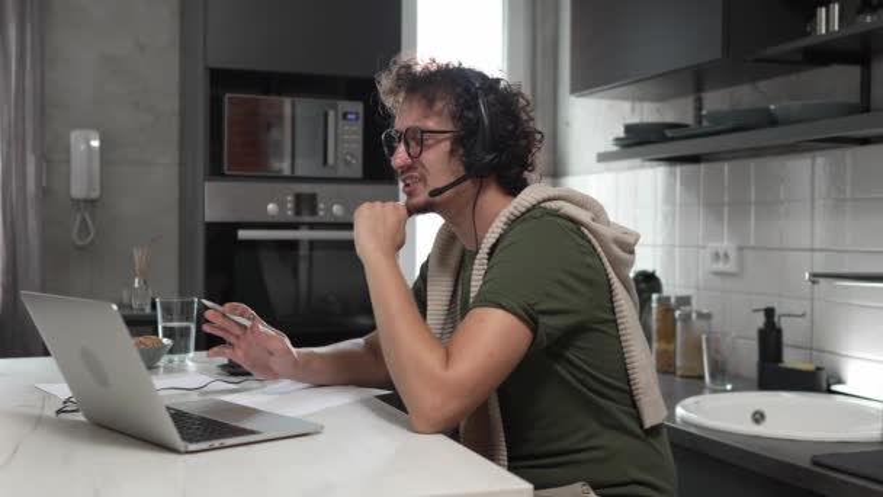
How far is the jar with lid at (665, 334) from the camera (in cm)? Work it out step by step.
Opposite edges: (663, 295), (663, 373)
Actual span: about 22.7 cm
Span in the image = 373 - 295 = 78 px
Focal length: about 960 px
Depth = focal length * actual span / span in the image = 960 * 22.7 / 78 = 279.4 cm
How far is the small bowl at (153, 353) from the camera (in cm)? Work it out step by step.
Opposite edges: (140, 355), (172, 344)
Actual span: about 6.3 cm
Span in the image = sqrt((172 - 140)^2 + (355 - 344)^2) = 34 px
Depth = focal length * actual span / span in the image = 960 * 6.3 / 34 = 177.9 cm
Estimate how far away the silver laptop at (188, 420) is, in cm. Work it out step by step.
Opposite edges: (24, 292), (279, 439)
Actual span: about 36.9 cm
Span in the image = sqrt((279 - 24)^2 + (439 - 292)^2) = 294 px
Depth = focal length * actual span / span in the image = 960 * 36.9 / 294 = 120.5 cm
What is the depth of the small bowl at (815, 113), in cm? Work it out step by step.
Opposite edges: (771, 114), (861, 107)
Actual span: about 19.9 cm
Span in the image = sqrt((861 - 771)^2 + (114 - 107)^2) = 90 px
Depth = focal length * actual span / span in the image = 960 * 19.9 / 90 = 212.3 cm
